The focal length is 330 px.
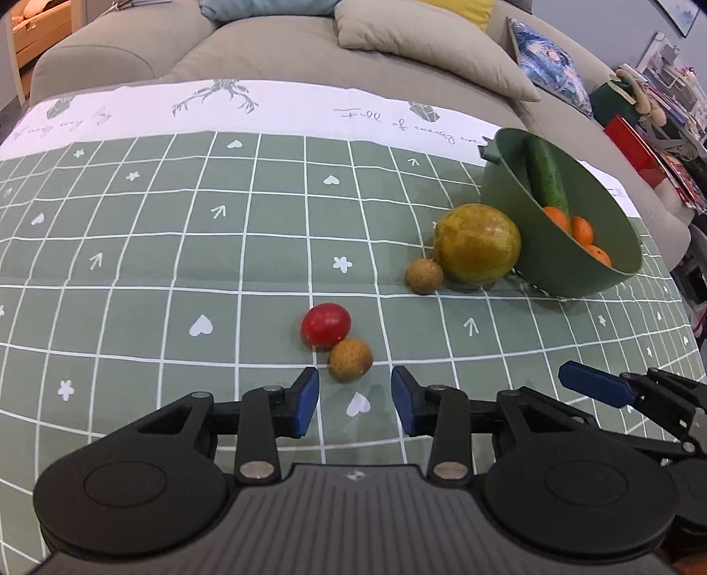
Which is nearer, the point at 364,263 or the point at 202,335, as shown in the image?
the point at 202,335

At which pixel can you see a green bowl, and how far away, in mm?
(619, 248), 276 mm

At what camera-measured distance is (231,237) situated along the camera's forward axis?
233 mm

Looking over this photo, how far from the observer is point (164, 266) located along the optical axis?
207mm

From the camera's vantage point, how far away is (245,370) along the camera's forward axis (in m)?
0.187

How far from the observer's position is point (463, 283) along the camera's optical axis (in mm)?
264

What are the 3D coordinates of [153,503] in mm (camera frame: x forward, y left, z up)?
(44, 38, -39)

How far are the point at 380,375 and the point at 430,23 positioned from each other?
2.373ft

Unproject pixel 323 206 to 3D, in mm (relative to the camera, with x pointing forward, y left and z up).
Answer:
(271, 27, 76)

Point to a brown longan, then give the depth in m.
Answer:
[424,275], 0.233 m

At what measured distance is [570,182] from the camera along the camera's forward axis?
0.328m

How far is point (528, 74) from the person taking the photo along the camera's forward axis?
744 mm

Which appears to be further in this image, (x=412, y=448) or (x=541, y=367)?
(x=541, y=367)

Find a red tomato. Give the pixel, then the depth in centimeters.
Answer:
[326, 325], 19.3 centimeters

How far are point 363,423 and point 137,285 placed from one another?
7.04 inches

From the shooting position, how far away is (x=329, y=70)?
45.0cm

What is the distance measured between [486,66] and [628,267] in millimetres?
532

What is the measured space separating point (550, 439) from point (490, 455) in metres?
0.151

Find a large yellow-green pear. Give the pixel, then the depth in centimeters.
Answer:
(476, 243), 21.9 centimeters

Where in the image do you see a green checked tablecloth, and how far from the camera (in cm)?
[177,266], 21.0 cm

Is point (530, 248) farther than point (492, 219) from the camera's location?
Yes

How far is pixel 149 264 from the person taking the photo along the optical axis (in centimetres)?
20.4
